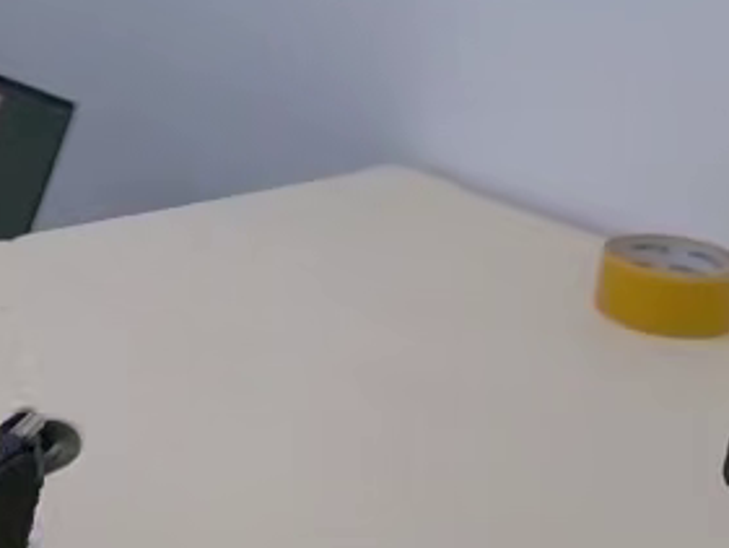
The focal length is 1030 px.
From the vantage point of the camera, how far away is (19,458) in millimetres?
92

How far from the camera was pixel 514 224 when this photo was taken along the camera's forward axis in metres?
0.802

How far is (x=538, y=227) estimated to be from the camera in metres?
0.807

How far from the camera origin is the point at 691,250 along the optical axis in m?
0.657

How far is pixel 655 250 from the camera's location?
65.5cm

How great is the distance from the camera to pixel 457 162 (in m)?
0.867

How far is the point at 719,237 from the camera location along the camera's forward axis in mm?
733
